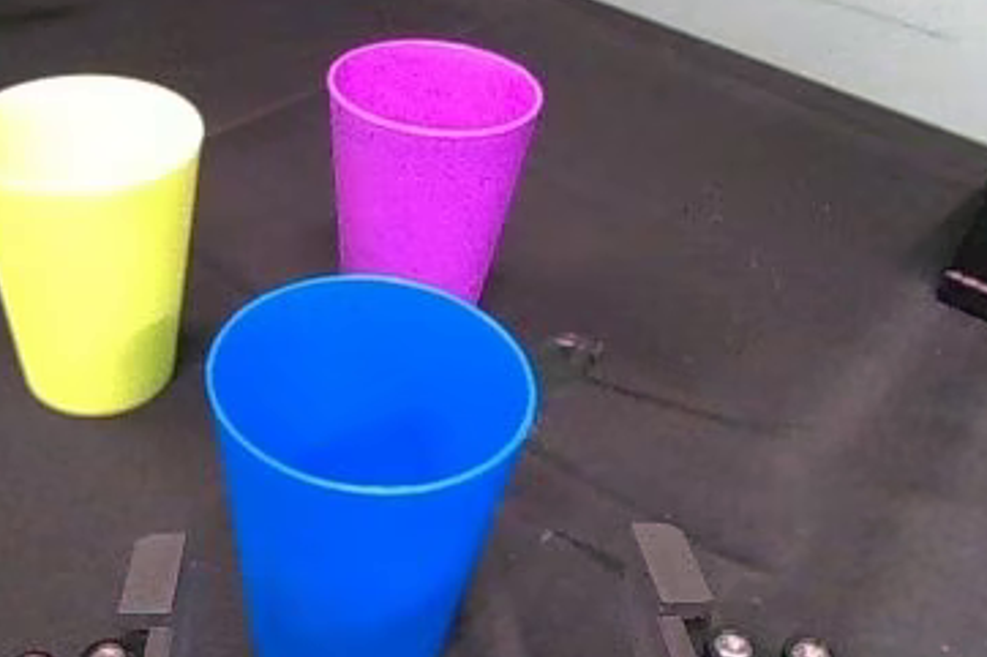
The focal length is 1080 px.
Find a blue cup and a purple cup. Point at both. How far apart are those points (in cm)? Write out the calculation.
Blue cup: at (374, 402), depth ≈ 24.8 cm
Purple cup: at (399, 211), depth ≈ 30.9 cm
Gap in the image plane ≈ 4.7 cm
Depth gap = 30.9 − 24.8 = 6.1 cm
Total distance = √(gap in the image plane² + depth gap²) = √(4.7² + 6.1²) = 7.7 cm
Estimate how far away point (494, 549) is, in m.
0.278
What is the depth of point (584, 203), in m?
0.424
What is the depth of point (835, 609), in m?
0.269
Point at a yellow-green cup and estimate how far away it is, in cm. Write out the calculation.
Pixel: (77, 162)
Edge pixels: (61, 78), (156, 393)
Size in pixels = √((156 − 61)² + (393 − 78)²) = 329 px
Physical size ≈ 9.4 cm
Distance from the camera = focal length × physical size ÷ size in pixels = 1080 × 9.4 ÷ 329 = 30.9 cm
